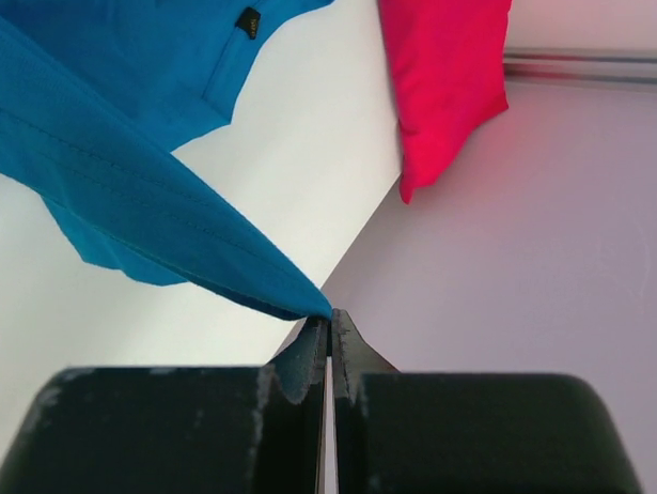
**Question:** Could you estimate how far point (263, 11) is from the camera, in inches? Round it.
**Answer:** 11 inches.

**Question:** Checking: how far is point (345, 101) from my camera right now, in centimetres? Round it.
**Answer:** 38 centimetres.

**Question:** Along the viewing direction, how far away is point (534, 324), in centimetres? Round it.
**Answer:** 36 centimetres.

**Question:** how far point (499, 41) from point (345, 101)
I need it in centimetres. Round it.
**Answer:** 21 centimetres.

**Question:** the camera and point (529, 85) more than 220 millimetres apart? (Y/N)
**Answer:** Y.

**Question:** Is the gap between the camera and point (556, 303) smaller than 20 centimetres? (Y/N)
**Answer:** N.

